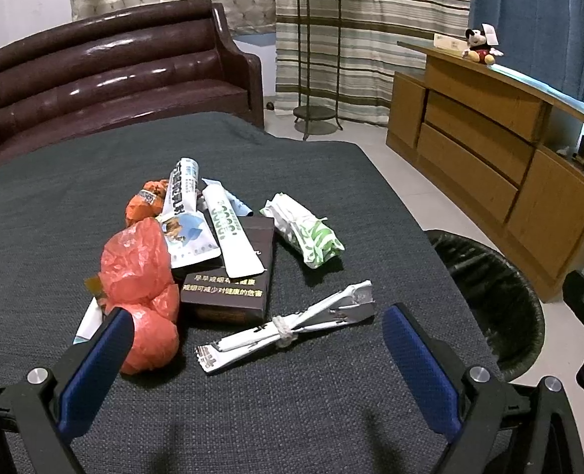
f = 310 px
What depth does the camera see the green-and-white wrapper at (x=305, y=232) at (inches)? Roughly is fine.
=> About 8 in.
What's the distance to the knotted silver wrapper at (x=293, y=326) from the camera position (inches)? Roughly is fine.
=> Around 7 in.
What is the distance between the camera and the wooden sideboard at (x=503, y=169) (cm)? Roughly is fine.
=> 95 cm, roughly.
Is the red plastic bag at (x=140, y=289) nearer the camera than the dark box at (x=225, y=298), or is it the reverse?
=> That's the red plastic bag.
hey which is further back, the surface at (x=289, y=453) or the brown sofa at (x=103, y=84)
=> The farther one is the brown sofa at (x=103, y=84).
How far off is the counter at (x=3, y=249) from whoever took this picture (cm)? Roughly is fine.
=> 21 cm or so.
